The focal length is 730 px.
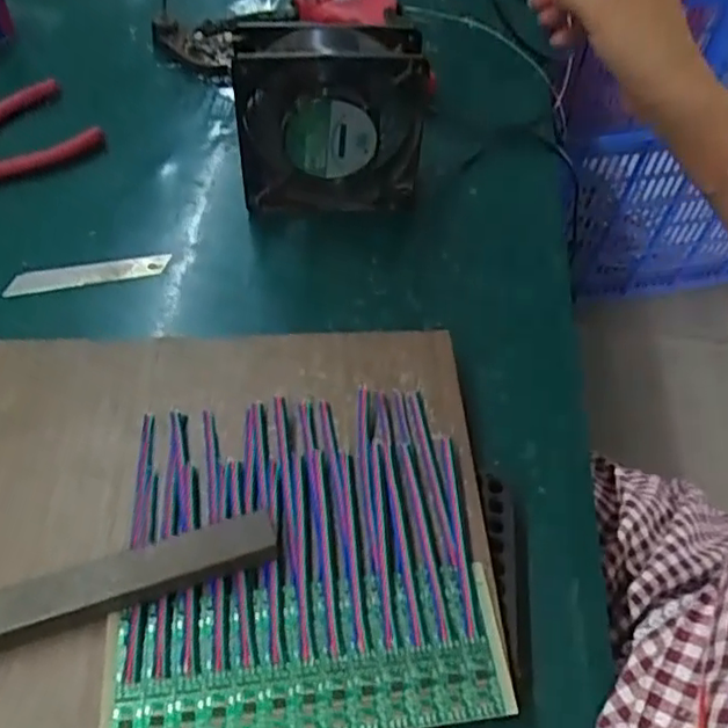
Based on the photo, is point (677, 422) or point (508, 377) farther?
point (677, 422)

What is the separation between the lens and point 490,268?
0.501m

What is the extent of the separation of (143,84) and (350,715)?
51.6cm

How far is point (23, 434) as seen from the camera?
36.9 centimetres

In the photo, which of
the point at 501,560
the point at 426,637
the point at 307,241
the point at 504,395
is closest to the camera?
the point at 426,637

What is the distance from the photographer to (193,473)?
1.179 feet

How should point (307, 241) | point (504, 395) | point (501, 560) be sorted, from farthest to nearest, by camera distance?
point (307, 241) > point (504, 395) > point (501, 560)

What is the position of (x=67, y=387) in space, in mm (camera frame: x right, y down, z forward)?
(-156, 12, 388)

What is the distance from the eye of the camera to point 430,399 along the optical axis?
0.393 metres

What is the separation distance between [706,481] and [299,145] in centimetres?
118.0

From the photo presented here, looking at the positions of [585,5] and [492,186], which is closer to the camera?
[585,5]

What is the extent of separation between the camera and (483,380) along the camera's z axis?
1.441 ft

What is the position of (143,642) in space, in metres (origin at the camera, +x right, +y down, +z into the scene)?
(-0.093, 0.117, 0.310)

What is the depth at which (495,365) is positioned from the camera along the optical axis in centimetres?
45.0

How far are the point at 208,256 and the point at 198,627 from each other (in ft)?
0.855

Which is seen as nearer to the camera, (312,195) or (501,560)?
(501,560)

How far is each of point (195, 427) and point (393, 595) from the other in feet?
0.432

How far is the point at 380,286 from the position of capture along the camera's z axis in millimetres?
487

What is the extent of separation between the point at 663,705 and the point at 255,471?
0.204 meters

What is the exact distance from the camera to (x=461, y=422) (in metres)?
0.381

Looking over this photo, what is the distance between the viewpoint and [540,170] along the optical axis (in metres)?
0.570

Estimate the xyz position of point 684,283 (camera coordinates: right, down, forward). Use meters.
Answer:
(0.662, -0.166, 1.491)

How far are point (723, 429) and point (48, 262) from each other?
1.288 m
